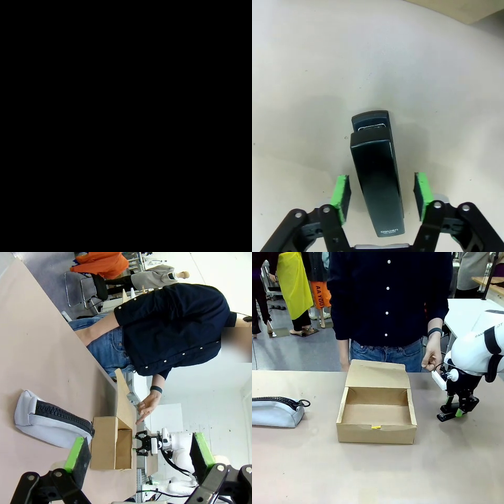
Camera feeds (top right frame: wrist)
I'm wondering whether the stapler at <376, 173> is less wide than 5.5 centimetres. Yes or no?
yes
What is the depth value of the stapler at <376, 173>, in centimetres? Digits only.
12.7
